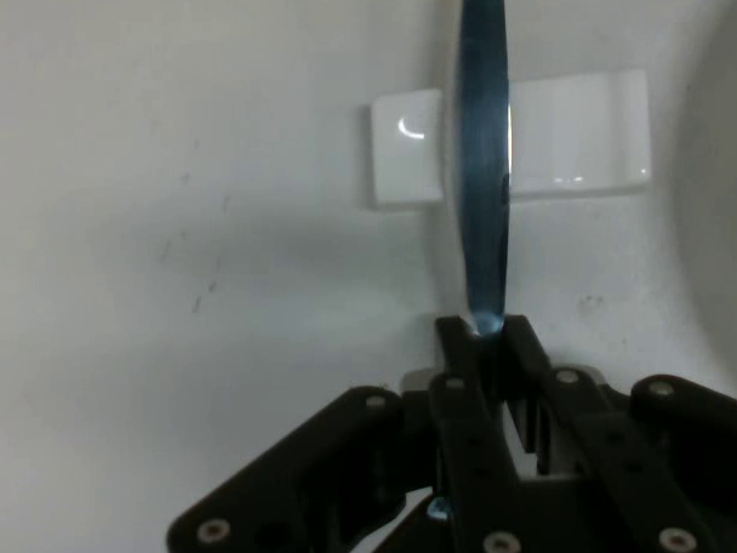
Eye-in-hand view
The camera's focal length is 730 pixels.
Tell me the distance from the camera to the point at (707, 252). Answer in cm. About 19.9 cm
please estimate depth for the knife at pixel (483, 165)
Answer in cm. About 17.9 cm
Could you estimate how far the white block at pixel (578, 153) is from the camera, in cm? About 19.1 cm
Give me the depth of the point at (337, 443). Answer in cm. About 12.8 cm
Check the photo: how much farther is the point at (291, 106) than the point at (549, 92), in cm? About 3.2 cm
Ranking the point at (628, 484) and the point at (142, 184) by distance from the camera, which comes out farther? The point at (142, 184)
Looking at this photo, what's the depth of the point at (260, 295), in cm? About 22.5 cm
